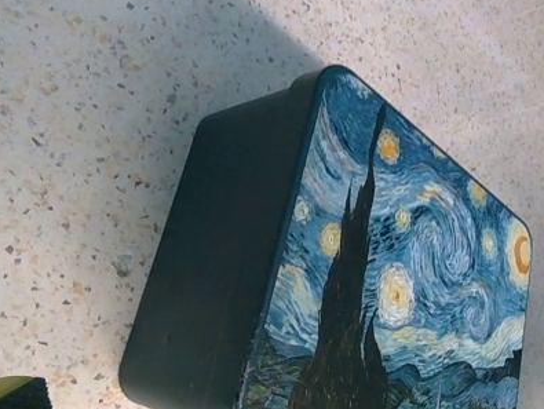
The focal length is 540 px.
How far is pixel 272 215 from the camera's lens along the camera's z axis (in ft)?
0.542

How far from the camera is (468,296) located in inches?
8.99

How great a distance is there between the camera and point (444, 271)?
0.711 ft

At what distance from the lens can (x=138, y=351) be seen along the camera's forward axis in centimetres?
19.4

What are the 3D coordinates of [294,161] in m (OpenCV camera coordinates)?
(0.007, -0.013, 0.168)

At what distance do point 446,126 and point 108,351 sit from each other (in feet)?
0.903

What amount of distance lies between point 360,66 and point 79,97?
0.171 meters

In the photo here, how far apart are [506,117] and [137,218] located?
0.348m

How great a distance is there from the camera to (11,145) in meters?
0.183

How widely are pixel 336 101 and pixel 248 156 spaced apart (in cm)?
3.6

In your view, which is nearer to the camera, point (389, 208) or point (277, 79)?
point (389, 208)

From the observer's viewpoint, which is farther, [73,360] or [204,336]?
[73,360]

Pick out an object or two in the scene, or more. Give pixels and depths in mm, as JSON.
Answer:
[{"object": "tin box", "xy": [401, 280], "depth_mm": 197}]

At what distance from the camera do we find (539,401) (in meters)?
0.440

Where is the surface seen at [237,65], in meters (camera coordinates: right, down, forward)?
(-0.016, -0.064, 0.251)

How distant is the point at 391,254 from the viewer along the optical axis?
0.194 metres

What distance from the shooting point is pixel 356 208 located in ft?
0.598

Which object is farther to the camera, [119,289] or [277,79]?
[277,79]
